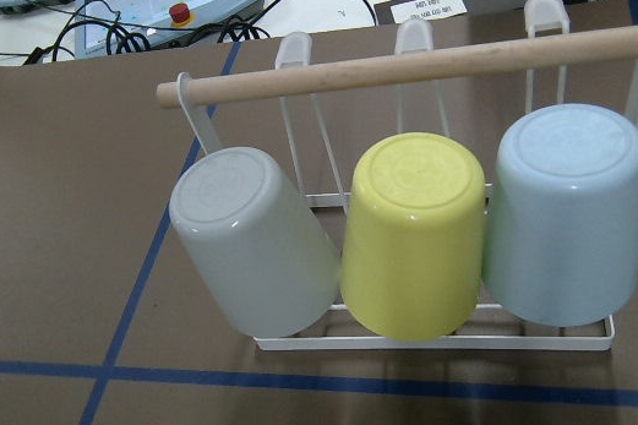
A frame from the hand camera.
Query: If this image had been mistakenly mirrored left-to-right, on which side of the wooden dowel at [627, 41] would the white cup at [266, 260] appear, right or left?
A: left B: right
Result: B: right
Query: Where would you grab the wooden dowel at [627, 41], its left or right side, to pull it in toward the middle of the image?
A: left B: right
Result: A: left
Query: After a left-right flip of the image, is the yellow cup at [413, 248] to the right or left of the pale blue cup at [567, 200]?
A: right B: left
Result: A: right
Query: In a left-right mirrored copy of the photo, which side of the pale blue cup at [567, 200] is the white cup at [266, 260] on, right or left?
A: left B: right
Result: B: right
